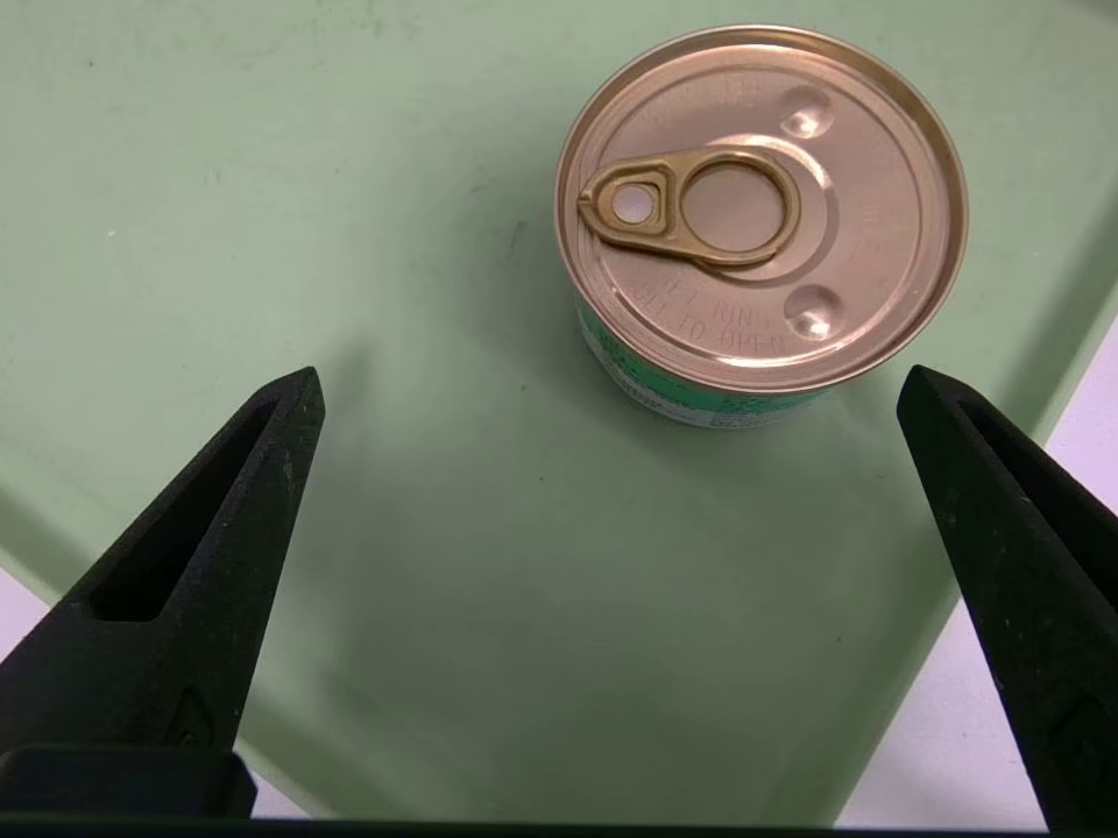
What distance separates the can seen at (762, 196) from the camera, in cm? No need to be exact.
13 centimetres

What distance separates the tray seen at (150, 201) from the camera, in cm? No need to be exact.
17 centimetres

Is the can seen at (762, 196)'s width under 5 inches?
Yes

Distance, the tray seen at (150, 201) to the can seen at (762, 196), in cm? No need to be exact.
14 centimetres

